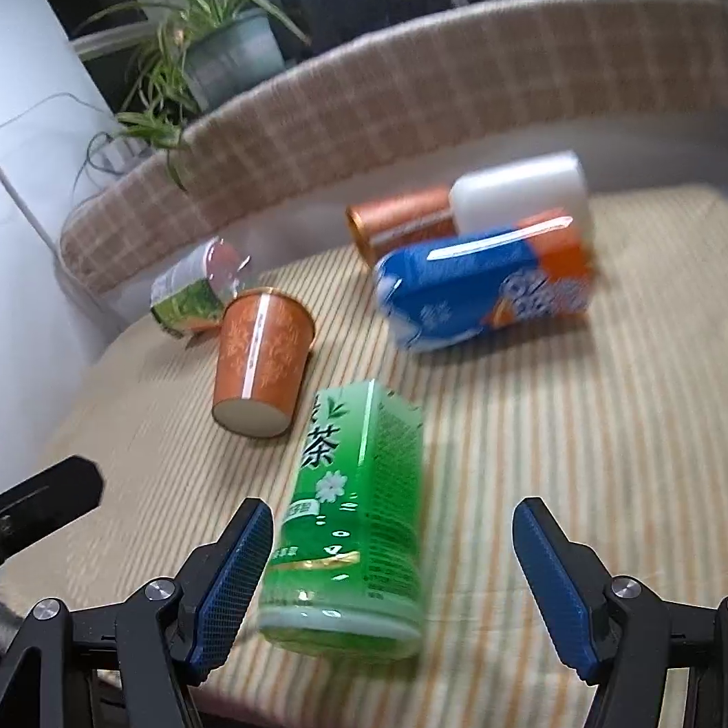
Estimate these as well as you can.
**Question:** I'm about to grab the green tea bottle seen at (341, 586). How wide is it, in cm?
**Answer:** around 5.4 centimeters

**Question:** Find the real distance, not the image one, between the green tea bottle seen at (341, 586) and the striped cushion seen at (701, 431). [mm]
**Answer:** around 185 millimeters

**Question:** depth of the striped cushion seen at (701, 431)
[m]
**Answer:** around 0.174 meters

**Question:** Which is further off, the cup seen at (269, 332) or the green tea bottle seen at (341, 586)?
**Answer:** the cup

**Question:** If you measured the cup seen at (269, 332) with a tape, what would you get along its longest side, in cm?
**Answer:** around 10.4 centimeters

